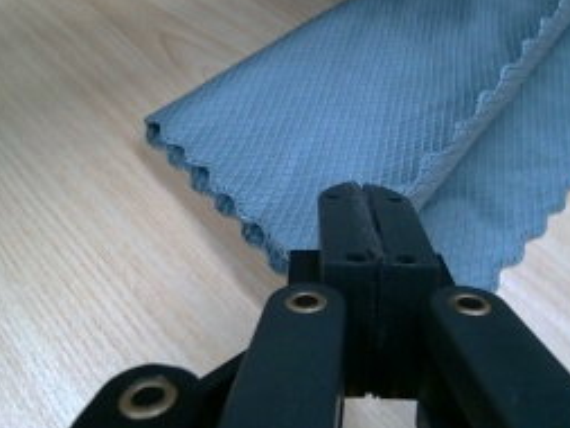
For point <75, 77> and point <390, 307>, how much farther from the camera is the first? Reply in plain English.
=> That's about 124 mm.
How far does the cloth at pixel <384, 84> lie from the point of view of this shot? Reply in plain English.
=> The camera is 189 mm from the cloth at pixel <384, 84>.
So how far away from us is point <474, 156> in this picture? Reply in plain English.
=> I'd estimate 166 mm.
At what distance from the camera does point <544, 109> appear? Reply in plain English.
=> Looks like 176 mm.
Which of point <12, 235> and point <451, 16> is at the front, depth-wise? Reply in plain English.
=> Closer: point <12, 235>
Checking: how far is point <566, 149> from my camera right now? Reply in plain English.
=> 165 mm from the camera.
